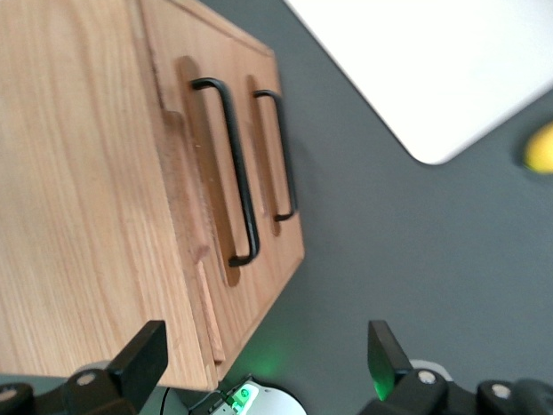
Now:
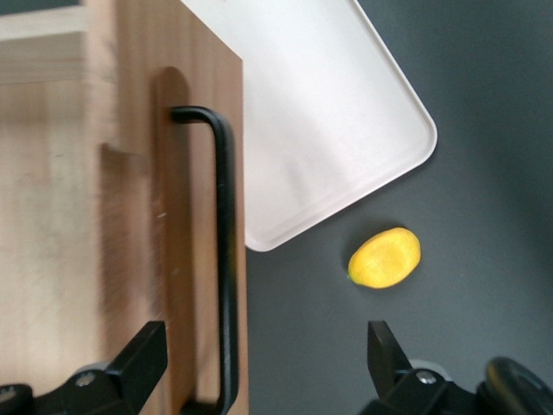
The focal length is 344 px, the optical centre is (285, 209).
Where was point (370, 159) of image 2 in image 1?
[536, 59]
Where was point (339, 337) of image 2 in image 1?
[511, 226]
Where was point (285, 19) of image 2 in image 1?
out of view
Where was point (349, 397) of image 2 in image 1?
[524, 276]
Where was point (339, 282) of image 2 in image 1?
[508, 177]
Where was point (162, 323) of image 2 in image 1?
on the gripper
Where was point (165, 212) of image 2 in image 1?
moved
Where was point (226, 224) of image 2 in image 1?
moved
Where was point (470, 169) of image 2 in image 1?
out of view
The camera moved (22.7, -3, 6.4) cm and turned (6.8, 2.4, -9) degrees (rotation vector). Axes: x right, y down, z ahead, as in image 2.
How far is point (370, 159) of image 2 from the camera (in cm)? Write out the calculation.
Same point in image 1: (536, 59)
Lens distortion: small
With the camera's turn undone = (536, 59) rotated by (-6.8, -2.4, 9) degrees = (522, 145)
Shift in x = 522 − 370 = 152 px
Pixels from centre = 522 − 285 = 237 px
Depth = (focal length × move right − pixels from centre × move ahead) / shift = (344 × 22.7 − 237 × 6.4) / 152 = (7808.8 − 1516.8) / 152 = 6292 / 152 = 41.4 cm
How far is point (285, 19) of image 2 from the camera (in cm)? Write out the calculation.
Same point in image 1: out of view, so can't triangulate
Estimated depth ≈ 42.2 cm
